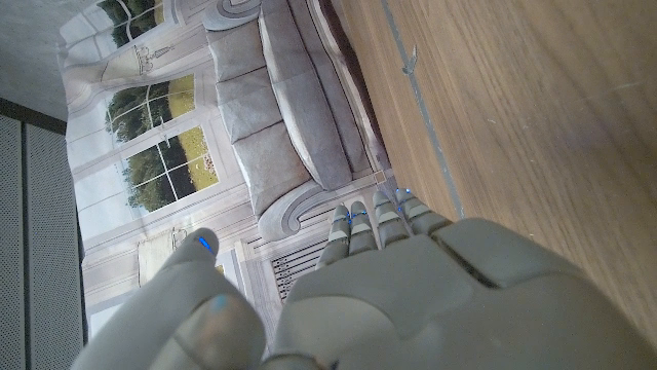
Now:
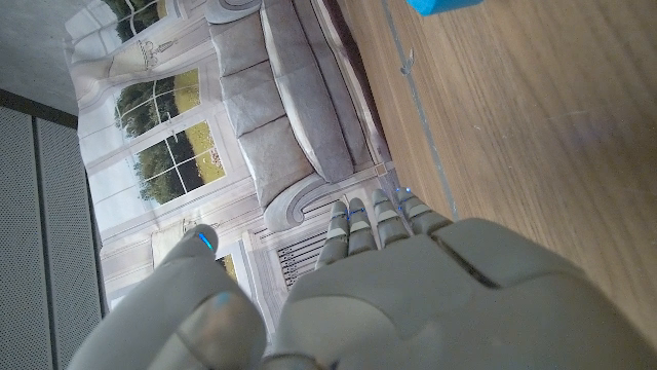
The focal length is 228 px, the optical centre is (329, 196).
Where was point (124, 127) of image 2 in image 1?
[115, 132]
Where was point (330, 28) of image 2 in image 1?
[328, 36]
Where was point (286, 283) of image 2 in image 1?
[281, 295]
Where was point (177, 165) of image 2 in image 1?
[168, 171]
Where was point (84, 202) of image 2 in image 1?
[71, 211]
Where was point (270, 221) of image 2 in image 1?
[264, 230]
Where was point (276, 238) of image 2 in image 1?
[271, 248]
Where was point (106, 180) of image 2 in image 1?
[93, 186]
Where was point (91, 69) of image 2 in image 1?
[84, 73]
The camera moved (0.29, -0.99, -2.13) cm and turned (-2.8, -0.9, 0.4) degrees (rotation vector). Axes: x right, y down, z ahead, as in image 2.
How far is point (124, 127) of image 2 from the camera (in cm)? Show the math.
Match in image 1: (115, 132)
Lens distortion: small
Without the rotation = (115, 132) rotated by (2.8, 0.9, -0.4) degrees = (118, 122)
Disparity in x = 118 - 124 = -6 px, too small to triangulate
Estimated depth ~ 65.3 cm
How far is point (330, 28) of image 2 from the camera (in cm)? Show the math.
Match in image 1: (328, 36)
Lens distortion: small, but non-square pixels can throw off triangulation
Estimated depth ~ 64.3 cm
